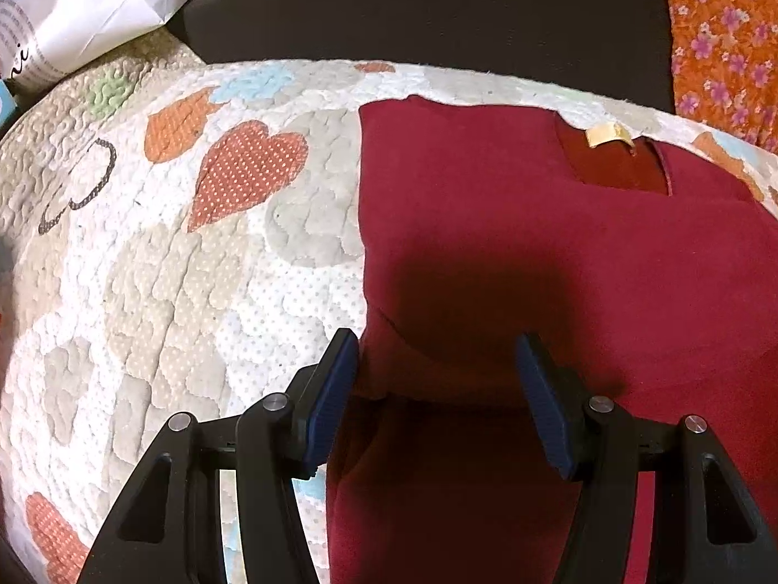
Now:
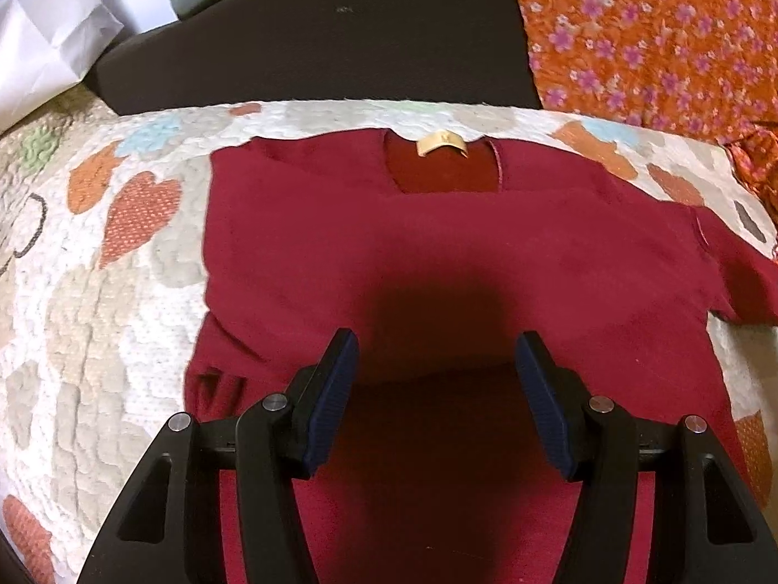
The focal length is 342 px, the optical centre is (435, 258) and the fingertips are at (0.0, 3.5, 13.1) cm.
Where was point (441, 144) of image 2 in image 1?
[614, 138]
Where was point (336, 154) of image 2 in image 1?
[505, 129]
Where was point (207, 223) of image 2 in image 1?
[361, 186]
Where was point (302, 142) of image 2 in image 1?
[465, 109]
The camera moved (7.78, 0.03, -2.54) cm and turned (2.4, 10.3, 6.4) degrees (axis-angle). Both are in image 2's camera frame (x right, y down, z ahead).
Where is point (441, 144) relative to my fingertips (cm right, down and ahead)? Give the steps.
Match in image 1: (614, 138)
Lens distortion: too large to triangulate
Estimated depth ~ 27.3 cm
Right of the camera ~ 0.5 cm
Down from the camera ~ -9.4 cm
From the fingertips = (right, down, depth) - fingertips = (0.5, -9.4, 27.3) - (0.0, 3.5, 13.1) = (0.5, -12.9, 14.2) cm
Would closing now pinch that exact spot? no
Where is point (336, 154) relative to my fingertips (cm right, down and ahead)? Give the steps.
Match in image 1: (505, 129)
Lens distortion: too large to triangulate
Estimated depth ~ 25.2 cm
Right of the camera ~ -7.8 cm
Down from the camera ~ -8.2 cm
From the fingertips = (right, down, depth) - fingertips = (-7.8, -8.2, 25.2) - (0.0, 3.5, 13.1) = (-7.8, -11.7, 12.1) cm
Would closing now pinch that exact spot? no
